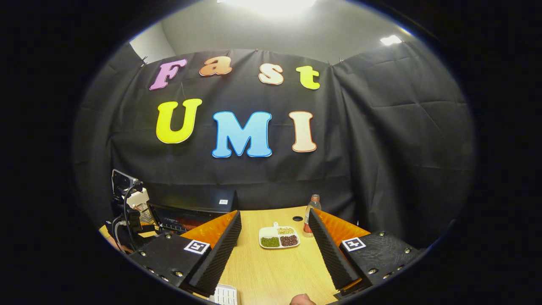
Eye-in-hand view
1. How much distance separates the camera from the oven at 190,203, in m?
0.374
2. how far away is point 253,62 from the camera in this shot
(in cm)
77.0
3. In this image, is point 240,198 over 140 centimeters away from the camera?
No
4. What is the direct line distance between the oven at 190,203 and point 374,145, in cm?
102.2
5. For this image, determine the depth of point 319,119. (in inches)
33.4
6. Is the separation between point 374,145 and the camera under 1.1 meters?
Yes
